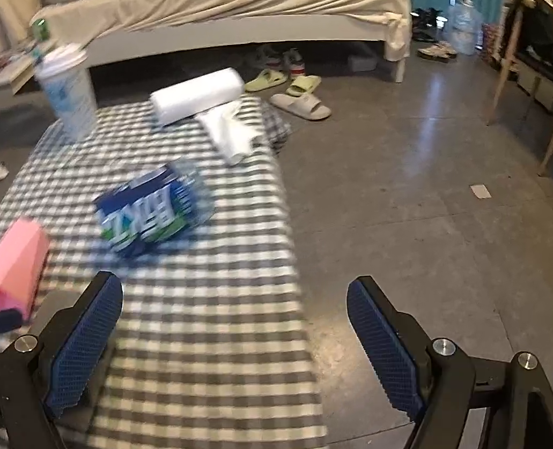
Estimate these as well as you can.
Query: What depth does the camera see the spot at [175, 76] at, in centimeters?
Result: Roughly 164.1 cm.
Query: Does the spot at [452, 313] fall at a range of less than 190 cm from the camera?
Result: Yes
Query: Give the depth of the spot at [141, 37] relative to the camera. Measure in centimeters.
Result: Close to 130.2 cm.
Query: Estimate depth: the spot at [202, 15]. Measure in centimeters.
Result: Somewhere near 129.0 cm.
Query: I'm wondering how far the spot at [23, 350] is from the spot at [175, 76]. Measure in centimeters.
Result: About 185.9 cm.
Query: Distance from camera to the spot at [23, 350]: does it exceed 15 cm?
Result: No
